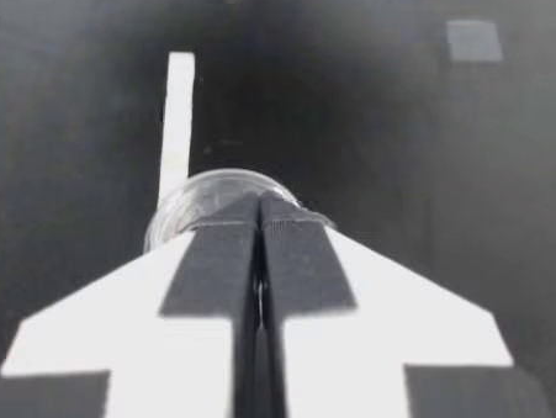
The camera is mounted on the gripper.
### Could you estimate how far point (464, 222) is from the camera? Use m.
0.254 m

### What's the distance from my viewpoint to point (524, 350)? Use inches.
9.4 in

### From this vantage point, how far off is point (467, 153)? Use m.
0.265 m

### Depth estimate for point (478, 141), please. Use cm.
26.8 cm

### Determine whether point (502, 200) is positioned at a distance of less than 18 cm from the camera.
No

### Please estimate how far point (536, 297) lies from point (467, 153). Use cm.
5.3 cm

